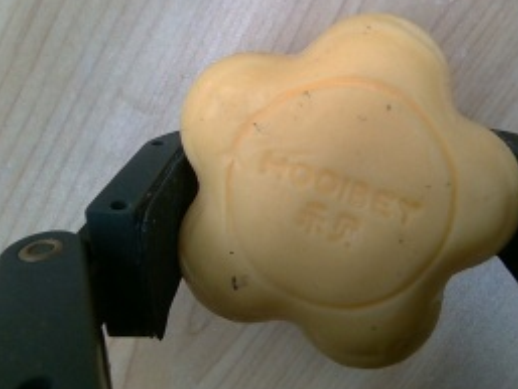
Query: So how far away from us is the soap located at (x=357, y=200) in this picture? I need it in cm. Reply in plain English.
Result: Looking through the camera, the soap located at (x=357, y=200) is about 6.3 cm away.
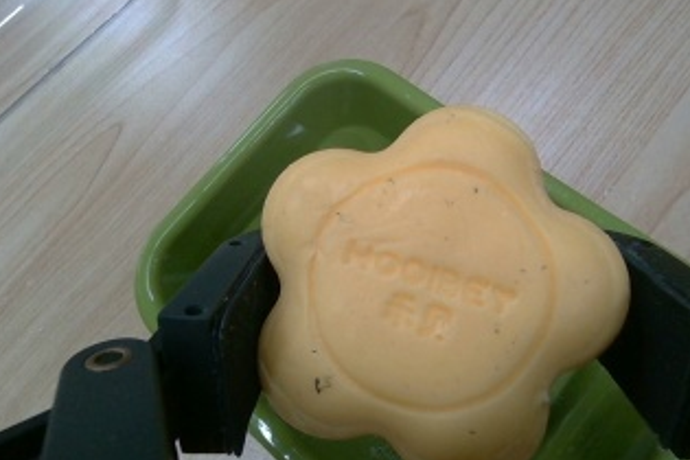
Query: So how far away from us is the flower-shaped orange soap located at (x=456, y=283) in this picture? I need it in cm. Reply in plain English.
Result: Looking through the camera, the flower-shaped orange soap located at (x=456, y=283) is about 6.3 cm away.
